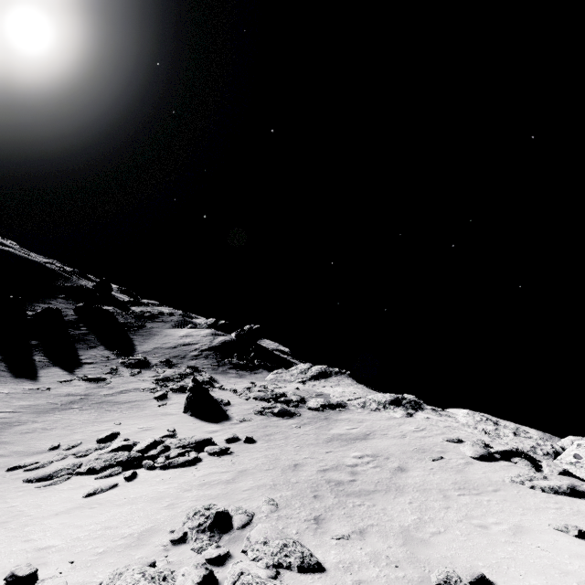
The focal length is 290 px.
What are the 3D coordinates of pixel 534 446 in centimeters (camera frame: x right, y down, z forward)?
(1317, 839, 1594)

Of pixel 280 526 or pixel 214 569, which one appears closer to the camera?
pixel 214 569

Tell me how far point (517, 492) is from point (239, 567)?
9.92m

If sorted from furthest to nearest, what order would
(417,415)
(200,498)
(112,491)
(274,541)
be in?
(417,415)
(112,491)
(200,498)
(274,541)

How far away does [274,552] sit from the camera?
20.2ft

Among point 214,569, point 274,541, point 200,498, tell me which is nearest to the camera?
point 214,569

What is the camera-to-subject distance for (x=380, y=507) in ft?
28.9

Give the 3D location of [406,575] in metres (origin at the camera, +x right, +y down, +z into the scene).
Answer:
(2.30, 5.71, 5.91)

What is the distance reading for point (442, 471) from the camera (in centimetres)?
1180

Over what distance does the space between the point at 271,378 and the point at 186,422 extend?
1492 cm

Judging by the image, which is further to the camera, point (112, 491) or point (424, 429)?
point (424, 429)

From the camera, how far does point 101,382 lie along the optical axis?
2622cm

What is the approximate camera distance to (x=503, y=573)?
6070 millimetres

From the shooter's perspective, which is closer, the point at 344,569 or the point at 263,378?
the point at 344,569

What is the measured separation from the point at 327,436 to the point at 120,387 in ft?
64.0

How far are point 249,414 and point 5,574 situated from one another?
46.9 feet

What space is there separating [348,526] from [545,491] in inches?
300

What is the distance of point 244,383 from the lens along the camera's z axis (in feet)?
99.2

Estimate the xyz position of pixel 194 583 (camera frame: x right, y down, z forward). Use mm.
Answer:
(-1686, 4996, 5020)

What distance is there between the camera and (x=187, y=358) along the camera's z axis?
3509cm

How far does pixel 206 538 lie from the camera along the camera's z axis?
6832mm

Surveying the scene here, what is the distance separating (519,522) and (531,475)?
4005mm

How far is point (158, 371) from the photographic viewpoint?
30.0 metres
